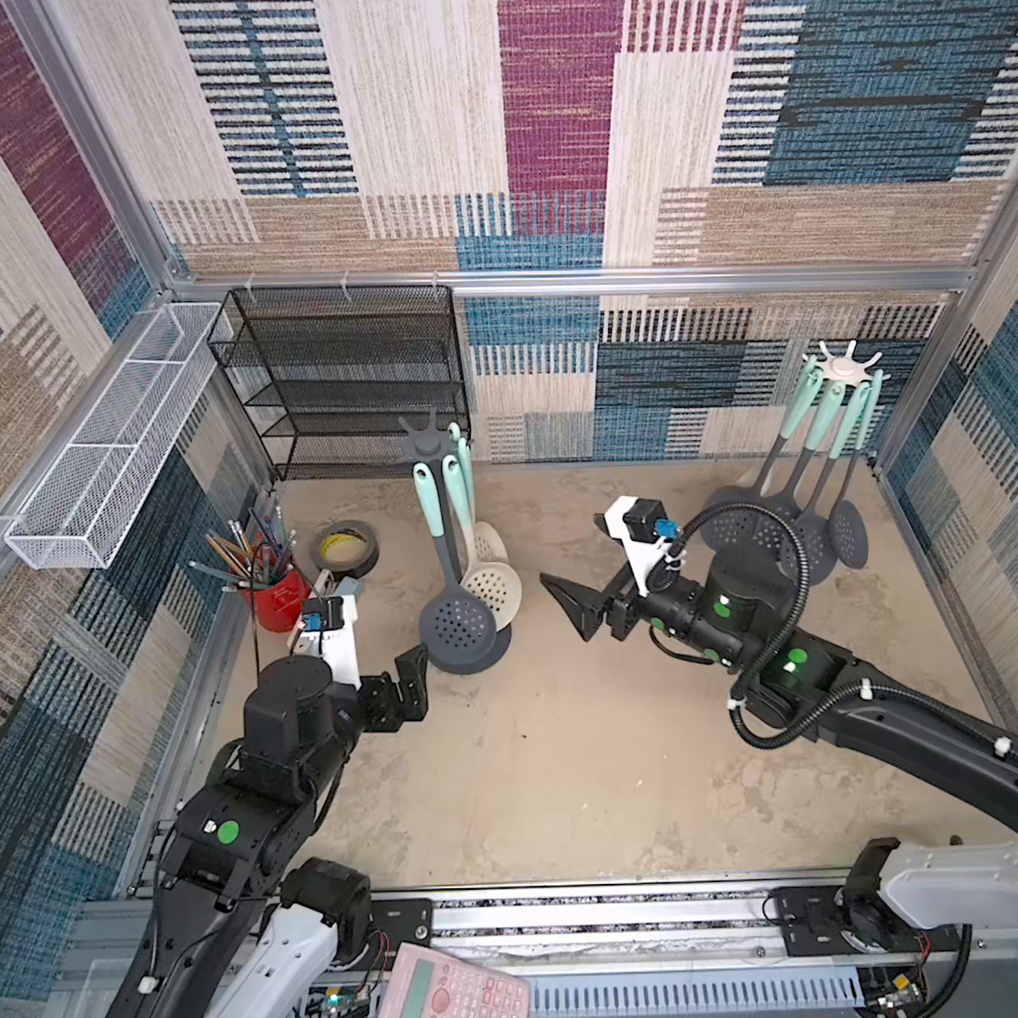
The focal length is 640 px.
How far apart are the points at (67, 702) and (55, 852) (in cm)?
16.7
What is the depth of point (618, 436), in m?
1.22
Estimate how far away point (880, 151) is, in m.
0.84
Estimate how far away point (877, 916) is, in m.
0.65
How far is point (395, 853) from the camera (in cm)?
81.1
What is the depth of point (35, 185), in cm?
71.6
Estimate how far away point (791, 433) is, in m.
0.82
